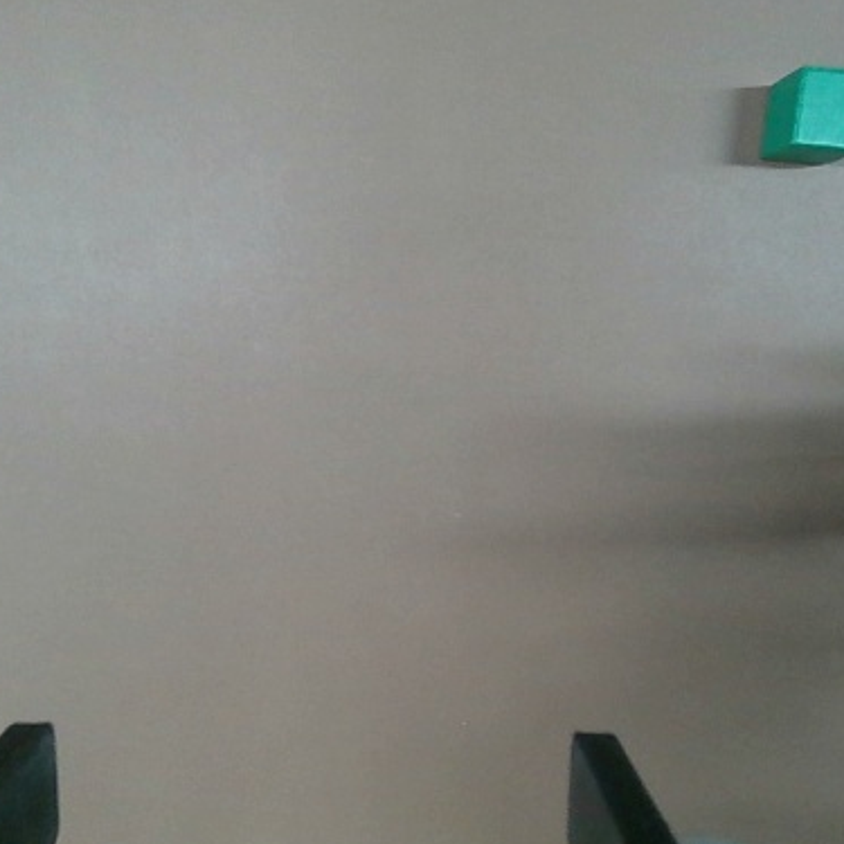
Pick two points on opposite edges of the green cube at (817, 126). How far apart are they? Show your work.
True size ~ 5.9 cm
Edge pixels: (814, 162), (822, 68)
Size in pixels = sqrt((822 - 814)**2 + (162 - 68)**2) = 94 px
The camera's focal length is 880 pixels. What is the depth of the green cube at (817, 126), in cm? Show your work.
Depth = focal length * true size / size in pixels = 880 * 5.9 / 94 = 55.2 cm
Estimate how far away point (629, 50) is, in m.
0.599
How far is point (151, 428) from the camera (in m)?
0.644
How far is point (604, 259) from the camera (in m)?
0.622
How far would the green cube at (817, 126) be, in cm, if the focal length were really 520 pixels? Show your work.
Depth = focal length * true size / size in pixels = 520 * 5.9 / 94 = 32.6 cm
